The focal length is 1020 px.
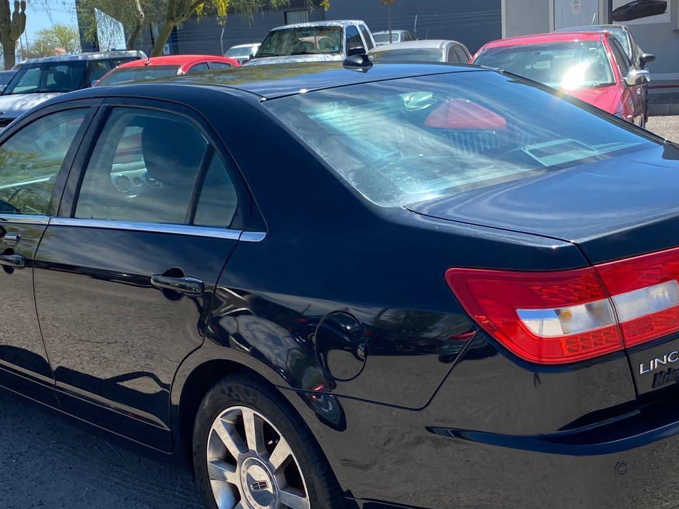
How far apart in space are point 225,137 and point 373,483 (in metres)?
1.20

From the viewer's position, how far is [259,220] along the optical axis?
3053 mm

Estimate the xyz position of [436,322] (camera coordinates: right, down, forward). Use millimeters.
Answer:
(241, 171, 2539)

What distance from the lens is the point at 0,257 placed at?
13.6 ft

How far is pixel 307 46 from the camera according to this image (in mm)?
18232

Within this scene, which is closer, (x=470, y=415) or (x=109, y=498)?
(x=470, y=415)

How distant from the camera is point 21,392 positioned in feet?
14.0

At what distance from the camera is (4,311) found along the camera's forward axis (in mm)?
4212

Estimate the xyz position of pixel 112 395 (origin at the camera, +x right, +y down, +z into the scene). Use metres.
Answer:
(-0.81, 0.51, 3.65)

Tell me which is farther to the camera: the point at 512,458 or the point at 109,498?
the point at 109,498

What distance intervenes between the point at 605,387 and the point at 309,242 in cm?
92

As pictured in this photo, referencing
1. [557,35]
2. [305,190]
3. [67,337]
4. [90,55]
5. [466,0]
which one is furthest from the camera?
[466,0]

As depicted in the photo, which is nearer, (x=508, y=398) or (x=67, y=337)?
(x=508, y=398)

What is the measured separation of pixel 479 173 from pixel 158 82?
50.6 inches

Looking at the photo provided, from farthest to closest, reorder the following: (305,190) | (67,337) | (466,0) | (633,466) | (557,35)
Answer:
(466,0) → (557,35) → (67,337) → (305,190) → (633,466)

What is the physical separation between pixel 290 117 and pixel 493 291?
106 cm

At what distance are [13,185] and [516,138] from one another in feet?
7.06

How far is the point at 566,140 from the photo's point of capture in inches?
138

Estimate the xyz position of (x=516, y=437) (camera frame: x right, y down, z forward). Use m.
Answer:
(0.43, 0.44, 2.45)

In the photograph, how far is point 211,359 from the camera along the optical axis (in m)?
3.14

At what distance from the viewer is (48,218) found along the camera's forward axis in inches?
155

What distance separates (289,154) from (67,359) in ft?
4.49

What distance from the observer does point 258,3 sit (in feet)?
113
